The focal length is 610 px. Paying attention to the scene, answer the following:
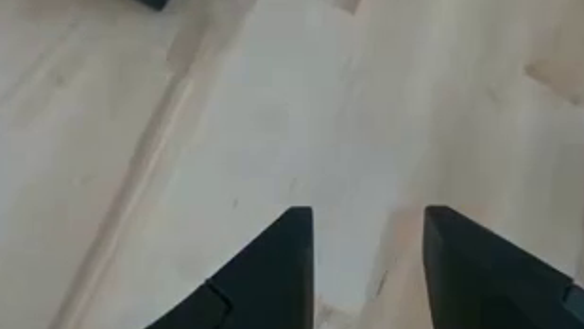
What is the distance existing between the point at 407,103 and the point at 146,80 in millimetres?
113

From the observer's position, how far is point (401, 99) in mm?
273

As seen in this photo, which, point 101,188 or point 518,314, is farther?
point 101,188

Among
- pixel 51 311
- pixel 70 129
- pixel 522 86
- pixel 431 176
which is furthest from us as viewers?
pixel 522 86

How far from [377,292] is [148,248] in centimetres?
8.9

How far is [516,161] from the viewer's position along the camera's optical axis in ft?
0.905

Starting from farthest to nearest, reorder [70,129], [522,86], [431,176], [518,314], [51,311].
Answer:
[522,86]
[431,176]
[70,129]
[51,311]
[518,314]

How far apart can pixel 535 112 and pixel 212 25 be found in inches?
6.18

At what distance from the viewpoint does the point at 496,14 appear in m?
0.303

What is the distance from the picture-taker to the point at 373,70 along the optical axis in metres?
0.274

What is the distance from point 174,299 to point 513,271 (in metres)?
0.164

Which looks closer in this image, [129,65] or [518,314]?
[518,314]

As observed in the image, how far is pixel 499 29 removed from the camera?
30.0 centimetres

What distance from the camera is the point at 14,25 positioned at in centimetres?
24.1

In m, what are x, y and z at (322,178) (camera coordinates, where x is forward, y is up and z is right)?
(0.251, -0.005, 0.013)

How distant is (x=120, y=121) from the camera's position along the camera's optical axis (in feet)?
0.784

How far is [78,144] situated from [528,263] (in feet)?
0.622

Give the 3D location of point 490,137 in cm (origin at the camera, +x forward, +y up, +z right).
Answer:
(27.7, 1.3, 9.1)

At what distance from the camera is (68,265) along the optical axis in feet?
0.716

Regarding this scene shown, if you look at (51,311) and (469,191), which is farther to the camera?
(469,191)

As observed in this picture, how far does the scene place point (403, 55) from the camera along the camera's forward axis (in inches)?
11.06

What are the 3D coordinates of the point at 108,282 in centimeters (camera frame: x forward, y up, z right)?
(22.0, -4.1, -6.4)

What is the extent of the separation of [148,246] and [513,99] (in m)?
0.180
